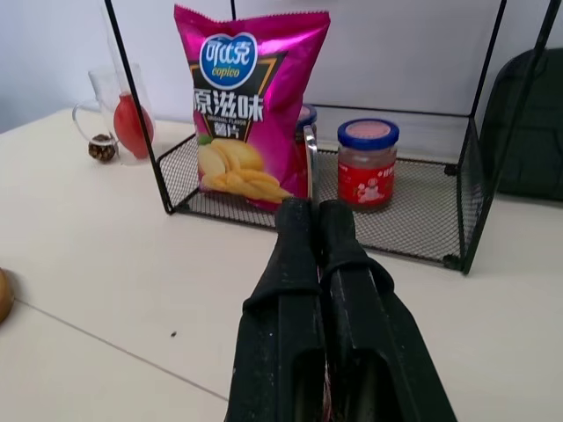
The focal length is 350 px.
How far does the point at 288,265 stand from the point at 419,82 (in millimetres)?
414

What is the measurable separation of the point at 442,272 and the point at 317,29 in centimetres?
21.8

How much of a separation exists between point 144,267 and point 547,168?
1.283ft

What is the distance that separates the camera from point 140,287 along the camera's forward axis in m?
0.291

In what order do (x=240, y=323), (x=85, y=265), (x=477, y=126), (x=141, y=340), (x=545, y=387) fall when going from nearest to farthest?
(x=240, y=323), (x=545, y=387), (x=141, y=340), (x=85, y=265), (x=477, y=126)

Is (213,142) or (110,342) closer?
(110,342)

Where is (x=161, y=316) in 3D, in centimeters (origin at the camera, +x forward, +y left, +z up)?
(26.4, 8.9, -8.1)

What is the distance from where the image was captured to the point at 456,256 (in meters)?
0.289

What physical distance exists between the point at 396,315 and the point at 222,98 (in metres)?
0.264

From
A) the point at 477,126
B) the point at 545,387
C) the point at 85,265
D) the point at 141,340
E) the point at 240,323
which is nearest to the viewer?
the point at 240,323

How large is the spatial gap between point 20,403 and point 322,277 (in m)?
0.246

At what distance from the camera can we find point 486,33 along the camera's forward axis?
36.0cm

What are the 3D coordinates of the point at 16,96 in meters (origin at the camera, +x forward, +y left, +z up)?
(0.810, 0.619, 0.271)

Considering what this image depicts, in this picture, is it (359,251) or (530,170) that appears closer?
(359,251)

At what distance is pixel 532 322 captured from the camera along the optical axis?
23.9cm

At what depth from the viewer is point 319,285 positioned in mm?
66

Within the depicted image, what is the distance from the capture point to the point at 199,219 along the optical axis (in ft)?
1.208

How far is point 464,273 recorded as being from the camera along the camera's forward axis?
27.8 cm

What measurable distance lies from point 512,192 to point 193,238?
0.329 m

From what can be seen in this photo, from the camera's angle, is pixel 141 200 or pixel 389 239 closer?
pixel 389 239

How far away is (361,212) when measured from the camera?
360mm

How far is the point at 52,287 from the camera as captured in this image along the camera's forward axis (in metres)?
0.297

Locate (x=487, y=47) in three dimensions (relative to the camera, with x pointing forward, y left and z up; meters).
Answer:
(0.365, -0.224, 0.173)
